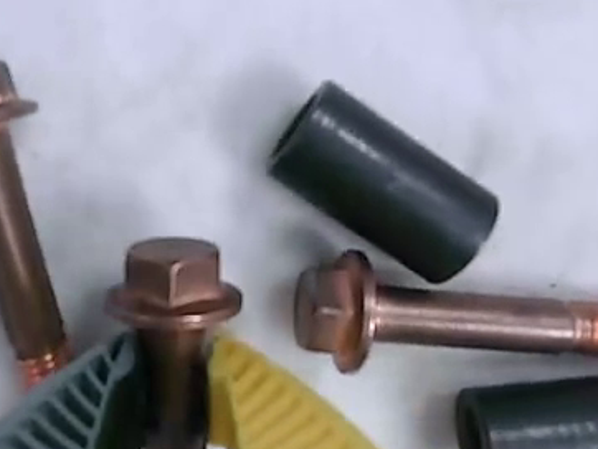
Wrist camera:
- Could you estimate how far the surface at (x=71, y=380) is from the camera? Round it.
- Roughly 0.11 metres.
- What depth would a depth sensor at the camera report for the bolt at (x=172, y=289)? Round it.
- Roughly 0.10 metres.
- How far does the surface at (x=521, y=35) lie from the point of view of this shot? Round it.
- Roughly 0.12 metres.
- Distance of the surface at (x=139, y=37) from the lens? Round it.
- Roughly 0.11 metres.
